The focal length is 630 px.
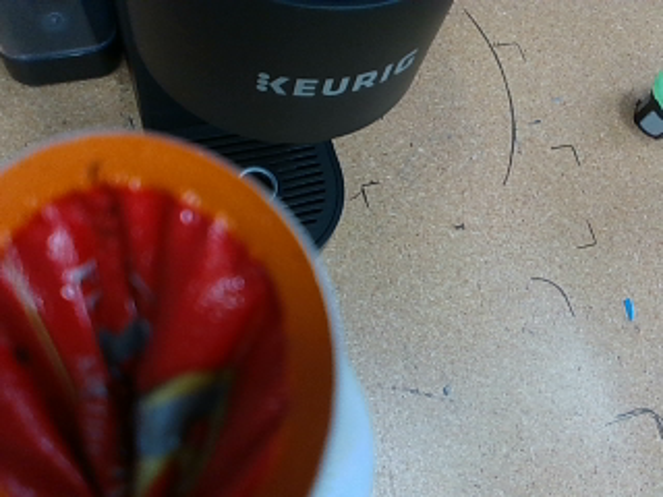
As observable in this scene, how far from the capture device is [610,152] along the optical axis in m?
0.512

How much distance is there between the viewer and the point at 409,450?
1.329 ft

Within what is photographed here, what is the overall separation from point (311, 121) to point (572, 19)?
16.26 inches

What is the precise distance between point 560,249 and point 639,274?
6.4cm

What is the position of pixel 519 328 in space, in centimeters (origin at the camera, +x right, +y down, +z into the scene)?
(12.4, 5.7, 44.7)

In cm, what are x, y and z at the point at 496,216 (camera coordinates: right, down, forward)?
(11.5, -2.3, 47.3)

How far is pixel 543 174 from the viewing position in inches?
19.41

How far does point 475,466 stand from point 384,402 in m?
0.071

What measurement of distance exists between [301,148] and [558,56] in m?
0.251

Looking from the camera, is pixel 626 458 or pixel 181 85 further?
pixel 626 458

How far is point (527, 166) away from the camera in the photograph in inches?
19.41

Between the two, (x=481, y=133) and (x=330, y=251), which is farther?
(x=481, y=133)

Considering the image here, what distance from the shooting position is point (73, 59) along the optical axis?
0.421m

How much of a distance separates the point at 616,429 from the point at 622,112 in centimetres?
25.7

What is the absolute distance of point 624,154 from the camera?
514mm

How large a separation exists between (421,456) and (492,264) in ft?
0.475

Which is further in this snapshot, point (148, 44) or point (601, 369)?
point (601, 369)

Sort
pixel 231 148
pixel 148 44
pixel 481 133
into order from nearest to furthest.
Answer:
pixel 148 44, pixel 231 148, pixel 481 133

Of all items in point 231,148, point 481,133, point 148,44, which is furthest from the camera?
point 481,133

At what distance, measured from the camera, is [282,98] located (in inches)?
8.40

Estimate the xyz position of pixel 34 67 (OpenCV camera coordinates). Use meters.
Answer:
(-0.201, -0.118, 0.418)

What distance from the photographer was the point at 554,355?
1.462 ft

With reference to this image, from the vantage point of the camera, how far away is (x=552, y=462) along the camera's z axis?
16.56 inches
